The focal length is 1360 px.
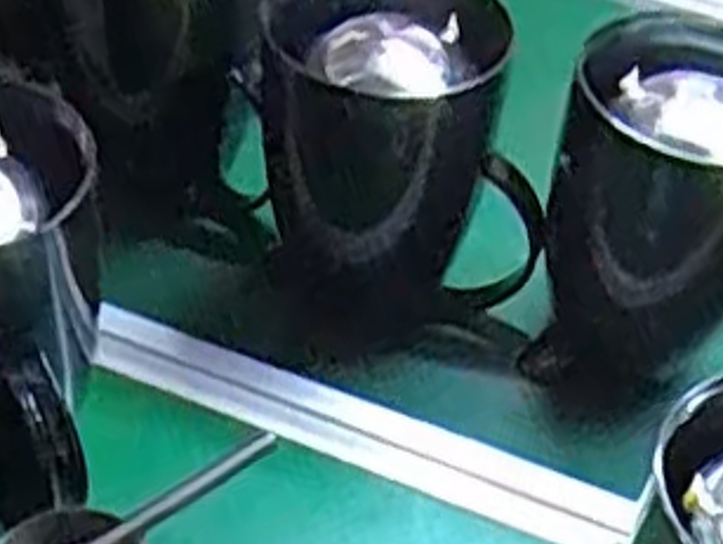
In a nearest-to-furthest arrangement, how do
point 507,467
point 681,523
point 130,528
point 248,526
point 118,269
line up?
point 681,523
point 130,528
point 248,526
point 507,467
point 118,269

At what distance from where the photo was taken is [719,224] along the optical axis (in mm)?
718

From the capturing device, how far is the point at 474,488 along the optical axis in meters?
0.74

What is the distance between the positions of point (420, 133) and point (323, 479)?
0.619ft

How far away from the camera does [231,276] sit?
0.90 metres

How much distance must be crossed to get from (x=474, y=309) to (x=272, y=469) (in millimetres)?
181

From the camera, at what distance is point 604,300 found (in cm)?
76.7

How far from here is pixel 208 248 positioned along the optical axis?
0.87m

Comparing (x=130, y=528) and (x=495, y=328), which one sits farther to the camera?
(x=495, y=328)

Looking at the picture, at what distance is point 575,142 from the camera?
0.71m

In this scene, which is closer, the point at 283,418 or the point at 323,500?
the point at 323,500

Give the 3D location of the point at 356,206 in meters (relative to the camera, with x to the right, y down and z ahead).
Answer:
(-0.003, -0.038, 0.795)

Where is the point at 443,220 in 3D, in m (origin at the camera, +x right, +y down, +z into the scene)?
(0.047, -0.029, 0.775)

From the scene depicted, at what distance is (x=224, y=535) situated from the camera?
681 millimetres

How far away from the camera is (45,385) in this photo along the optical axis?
0.61 metres

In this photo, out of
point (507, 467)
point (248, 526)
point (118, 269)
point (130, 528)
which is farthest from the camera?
point (118, 269)

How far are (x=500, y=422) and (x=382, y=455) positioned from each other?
11.0 centimetres

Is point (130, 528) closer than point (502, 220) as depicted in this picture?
Yes

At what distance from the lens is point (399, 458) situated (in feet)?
2.46

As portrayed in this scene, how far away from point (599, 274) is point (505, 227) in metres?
0.06

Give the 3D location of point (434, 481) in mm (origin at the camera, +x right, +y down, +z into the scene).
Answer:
(40, 115, 739)

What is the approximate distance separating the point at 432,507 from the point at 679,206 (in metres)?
0.21

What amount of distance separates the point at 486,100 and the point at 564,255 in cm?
10.8
